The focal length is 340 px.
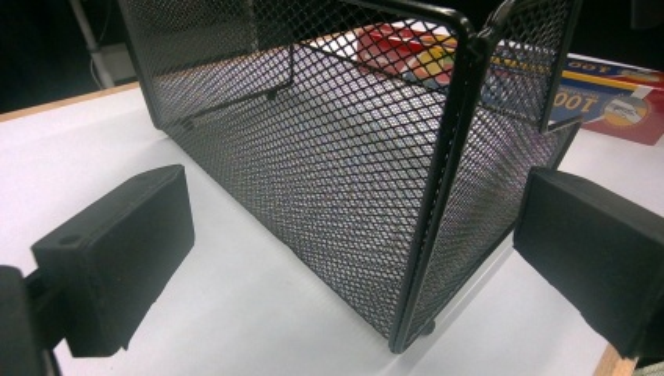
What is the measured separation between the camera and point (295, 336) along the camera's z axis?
0.18 metres

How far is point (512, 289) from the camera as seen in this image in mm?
205

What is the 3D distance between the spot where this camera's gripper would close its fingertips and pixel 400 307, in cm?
6.8

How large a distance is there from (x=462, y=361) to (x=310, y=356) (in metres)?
0.08

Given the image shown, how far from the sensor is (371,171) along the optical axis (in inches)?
4.80

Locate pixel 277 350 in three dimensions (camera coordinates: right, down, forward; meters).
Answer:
(-0.028, 0.083, 0.173)

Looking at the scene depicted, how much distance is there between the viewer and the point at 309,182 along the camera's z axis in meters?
0.16

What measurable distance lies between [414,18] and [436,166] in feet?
0.13

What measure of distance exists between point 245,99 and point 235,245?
0.332ft

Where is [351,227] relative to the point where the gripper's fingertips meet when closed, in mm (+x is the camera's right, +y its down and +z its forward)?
(4, 22, 43)

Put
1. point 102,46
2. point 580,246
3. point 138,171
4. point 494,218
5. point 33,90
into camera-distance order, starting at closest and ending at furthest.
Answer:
1. point 580,246
2. point 494,218
3. point 138,171
4. point 102,46
5. point 33,90

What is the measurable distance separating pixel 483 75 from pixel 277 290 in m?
0.17

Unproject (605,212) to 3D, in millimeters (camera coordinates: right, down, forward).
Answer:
(54, 5, 67)

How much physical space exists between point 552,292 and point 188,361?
0.21 meters

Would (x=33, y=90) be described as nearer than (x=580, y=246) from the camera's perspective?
No

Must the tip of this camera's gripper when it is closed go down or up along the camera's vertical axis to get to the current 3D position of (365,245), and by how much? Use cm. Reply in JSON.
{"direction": "down", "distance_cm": 2.9}

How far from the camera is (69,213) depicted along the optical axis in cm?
25.1

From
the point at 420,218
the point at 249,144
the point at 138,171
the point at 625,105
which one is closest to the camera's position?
the point at 420,218

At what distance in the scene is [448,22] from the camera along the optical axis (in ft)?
0.24

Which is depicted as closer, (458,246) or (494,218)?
(458,246)

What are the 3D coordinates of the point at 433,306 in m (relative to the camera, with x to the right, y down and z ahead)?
(0.049, 0.058, 0.166)

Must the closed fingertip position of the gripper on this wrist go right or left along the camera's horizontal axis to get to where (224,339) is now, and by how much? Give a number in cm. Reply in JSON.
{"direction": "left", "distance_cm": 6.1}

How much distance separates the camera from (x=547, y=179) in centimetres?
8.0

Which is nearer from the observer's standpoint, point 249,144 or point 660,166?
point 249,144

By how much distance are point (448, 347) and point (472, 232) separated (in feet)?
0.23

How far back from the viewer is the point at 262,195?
0.714 feet

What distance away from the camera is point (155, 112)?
321 millimetres
